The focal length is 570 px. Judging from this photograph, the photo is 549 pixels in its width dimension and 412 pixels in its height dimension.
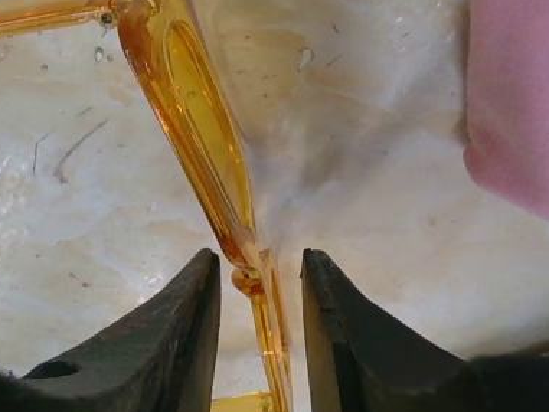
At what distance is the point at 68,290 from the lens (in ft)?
0.636

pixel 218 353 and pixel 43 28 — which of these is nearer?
pixel 43 28

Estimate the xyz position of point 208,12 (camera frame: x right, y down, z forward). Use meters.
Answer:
(-0.016, -0.047, 0.134)

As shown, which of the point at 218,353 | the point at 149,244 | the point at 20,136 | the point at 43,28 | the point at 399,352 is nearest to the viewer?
the point at 399,352

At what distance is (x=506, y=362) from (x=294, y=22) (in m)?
0.115

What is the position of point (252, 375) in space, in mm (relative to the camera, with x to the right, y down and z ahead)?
(-8, 65, 220)

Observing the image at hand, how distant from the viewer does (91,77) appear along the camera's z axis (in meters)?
0.145

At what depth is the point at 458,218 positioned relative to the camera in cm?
17.1

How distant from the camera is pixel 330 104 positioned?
0.149m

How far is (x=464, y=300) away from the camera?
7.59 inches

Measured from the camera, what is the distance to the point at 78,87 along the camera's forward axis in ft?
0.483

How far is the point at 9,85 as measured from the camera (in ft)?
0.483

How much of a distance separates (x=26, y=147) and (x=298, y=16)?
85mm

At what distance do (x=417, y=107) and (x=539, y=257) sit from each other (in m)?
0.071

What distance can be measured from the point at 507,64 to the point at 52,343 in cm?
18.1

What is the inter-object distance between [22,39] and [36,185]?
46 mm

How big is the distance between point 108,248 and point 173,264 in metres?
0.021

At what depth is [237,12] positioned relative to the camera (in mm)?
134

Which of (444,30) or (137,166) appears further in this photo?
(137,166)

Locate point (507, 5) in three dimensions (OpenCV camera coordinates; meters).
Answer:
(0.047, -0.041, 0.112)

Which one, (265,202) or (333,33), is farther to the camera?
(265,202)

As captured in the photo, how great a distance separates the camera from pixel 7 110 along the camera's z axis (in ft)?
0.497

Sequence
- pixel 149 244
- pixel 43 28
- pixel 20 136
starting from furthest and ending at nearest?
pixel 149 244, pixel 20 136, pixel 43 28
